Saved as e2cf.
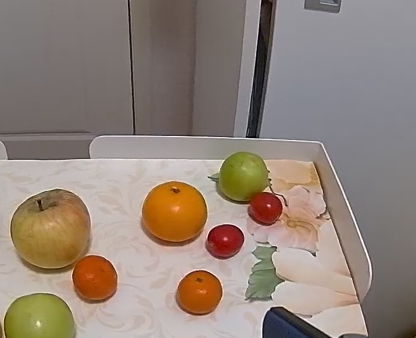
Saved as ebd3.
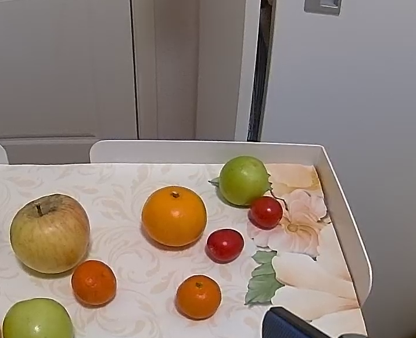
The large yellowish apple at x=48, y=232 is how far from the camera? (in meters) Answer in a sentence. The depth at the large yellowish apple at x=48, y=232 is 0.342 m.
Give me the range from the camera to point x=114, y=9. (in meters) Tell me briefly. The range from the camera to point x=114, y=9 is 1.236 m.
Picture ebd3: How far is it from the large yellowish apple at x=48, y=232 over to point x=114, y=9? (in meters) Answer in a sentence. Point x=114, y=9 lies at a distance from the large yellowish apple at x=48, y=232 of about 1.055 m.
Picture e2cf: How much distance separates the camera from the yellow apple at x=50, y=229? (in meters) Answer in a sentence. In camera coordinates, the yellow apple at x=50, y=229 has a depth of 0.342 m.
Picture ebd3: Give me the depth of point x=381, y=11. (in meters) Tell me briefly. Point x=381, y=11 sits 0.488 m from the camera.
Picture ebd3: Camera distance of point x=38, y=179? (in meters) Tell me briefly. In camera coordinates, point x=38, y=179 has a depth of 0.480 m.
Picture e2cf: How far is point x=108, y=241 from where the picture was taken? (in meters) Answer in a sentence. The distance from the camera to point x=108, y=241 comes out to 0.411 m.
